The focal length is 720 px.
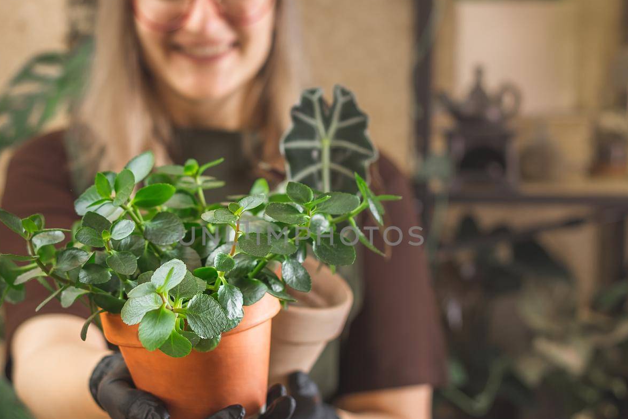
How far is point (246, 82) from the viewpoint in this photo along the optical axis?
1022mm

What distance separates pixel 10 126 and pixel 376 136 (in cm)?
80

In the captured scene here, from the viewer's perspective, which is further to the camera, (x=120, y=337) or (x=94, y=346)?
(x=94, y=346)

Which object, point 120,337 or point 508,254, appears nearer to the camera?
point 120,337

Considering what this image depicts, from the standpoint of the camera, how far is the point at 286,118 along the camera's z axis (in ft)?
3.27

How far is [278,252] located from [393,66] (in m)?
1.35

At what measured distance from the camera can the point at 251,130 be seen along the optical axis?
1.01 meters

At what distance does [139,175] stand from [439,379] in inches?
28.1

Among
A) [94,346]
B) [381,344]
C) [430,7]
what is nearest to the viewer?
[94,346]

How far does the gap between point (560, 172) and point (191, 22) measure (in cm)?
92

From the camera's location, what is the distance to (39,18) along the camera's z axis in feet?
5.31

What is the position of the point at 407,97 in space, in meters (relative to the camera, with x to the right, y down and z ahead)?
(0.22, -0.26, 1.70)

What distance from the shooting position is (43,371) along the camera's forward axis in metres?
0.77

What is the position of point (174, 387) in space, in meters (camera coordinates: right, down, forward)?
(-0.09, 0.12, 0.47)

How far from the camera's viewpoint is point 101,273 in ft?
1.38

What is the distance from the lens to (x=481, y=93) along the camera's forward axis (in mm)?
1385

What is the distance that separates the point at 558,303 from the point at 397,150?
504 mm

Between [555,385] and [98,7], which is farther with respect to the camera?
[555,385]

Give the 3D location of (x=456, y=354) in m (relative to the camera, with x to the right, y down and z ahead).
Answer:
(0.30, 0.31, 1.53)

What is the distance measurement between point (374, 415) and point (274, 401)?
49 cm

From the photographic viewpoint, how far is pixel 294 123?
60 cm

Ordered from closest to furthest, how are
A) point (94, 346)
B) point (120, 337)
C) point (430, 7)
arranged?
point (120, 337) < point (94, 346) < point (430, 7)

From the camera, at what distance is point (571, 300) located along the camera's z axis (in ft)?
4.95
